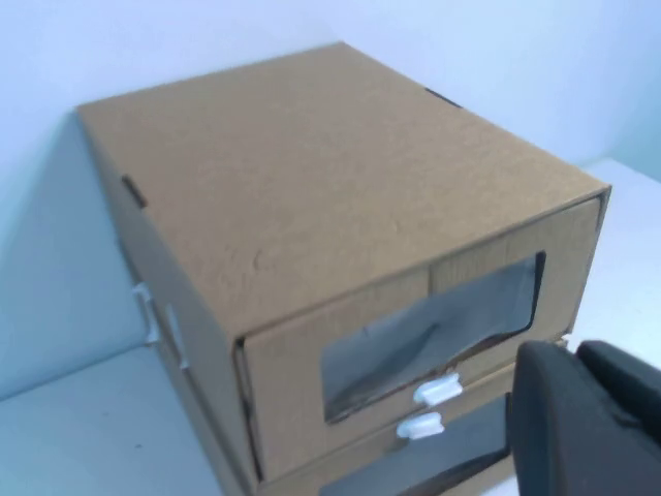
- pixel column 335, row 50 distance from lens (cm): 49.7
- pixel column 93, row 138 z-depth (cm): 41.7
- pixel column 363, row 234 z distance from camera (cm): 32.2
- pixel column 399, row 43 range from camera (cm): 53.0
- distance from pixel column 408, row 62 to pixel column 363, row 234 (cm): 27.6
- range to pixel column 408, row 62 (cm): 54.4
